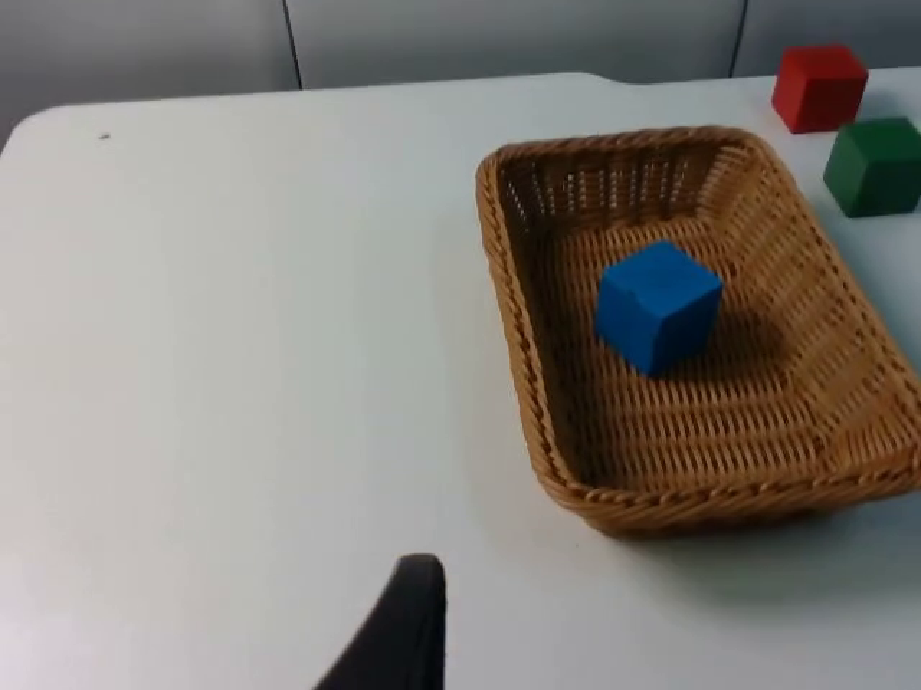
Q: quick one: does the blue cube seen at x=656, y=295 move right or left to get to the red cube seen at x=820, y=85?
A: right
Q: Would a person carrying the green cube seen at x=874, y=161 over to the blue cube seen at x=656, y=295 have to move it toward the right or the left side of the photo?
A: left
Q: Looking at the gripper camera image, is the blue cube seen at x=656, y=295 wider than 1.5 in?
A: Yes
